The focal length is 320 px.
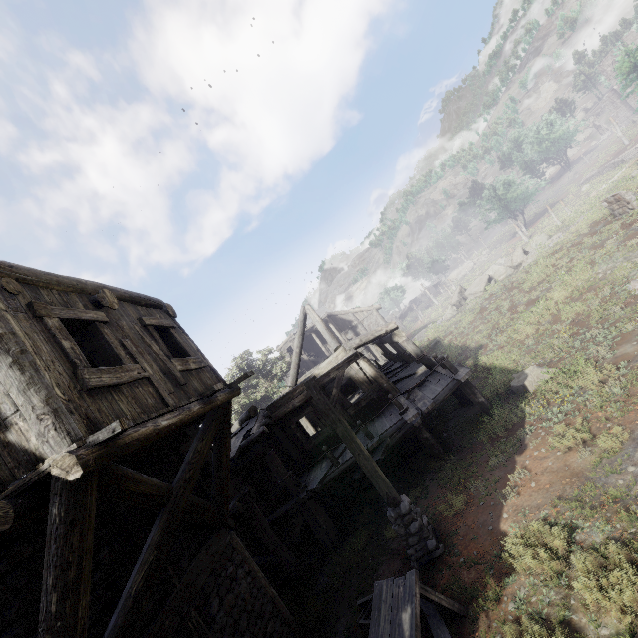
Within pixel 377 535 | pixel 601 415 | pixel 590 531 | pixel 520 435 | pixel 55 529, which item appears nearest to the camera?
pixel 55 529

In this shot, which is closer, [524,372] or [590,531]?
[590,531]

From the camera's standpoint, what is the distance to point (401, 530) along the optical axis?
726 centimetres

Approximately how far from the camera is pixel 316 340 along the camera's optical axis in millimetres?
36281

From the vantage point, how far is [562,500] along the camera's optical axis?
5.97m

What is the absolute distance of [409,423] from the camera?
434 inches

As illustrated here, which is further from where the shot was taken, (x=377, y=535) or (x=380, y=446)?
(x=380, y=446)

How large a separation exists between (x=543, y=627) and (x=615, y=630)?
2.63ft

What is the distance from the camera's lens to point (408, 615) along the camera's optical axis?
5074mm

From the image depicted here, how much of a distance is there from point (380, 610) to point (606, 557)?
378 cm

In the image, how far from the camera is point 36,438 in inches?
142

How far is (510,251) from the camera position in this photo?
1788 inches

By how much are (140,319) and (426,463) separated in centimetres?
1024

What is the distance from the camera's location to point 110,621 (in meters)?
4.26

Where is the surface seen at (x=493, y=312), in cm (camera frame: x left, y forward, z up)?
(-1095, 1997, 41)

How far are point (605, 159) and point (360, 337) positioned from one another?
61.9 m

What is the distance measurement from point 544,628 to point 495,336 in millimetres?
14261

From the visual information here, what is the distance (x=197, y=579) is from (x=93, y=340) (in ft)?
16.7

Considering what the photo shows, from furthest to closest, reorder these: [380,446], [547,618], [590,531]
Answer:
[380,446] > [590,531] > [547,618]

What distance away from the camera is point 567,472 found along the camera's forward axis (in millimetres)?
6445

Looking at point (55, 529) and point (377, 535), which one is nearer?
point (55, 529)

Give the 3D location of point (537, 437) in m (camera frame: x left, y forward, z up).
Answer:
(-5.55, 8.09, -3.00)

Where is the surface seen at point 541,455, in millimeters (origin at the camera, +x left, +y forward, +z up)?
(-5178, 7414, -3163)
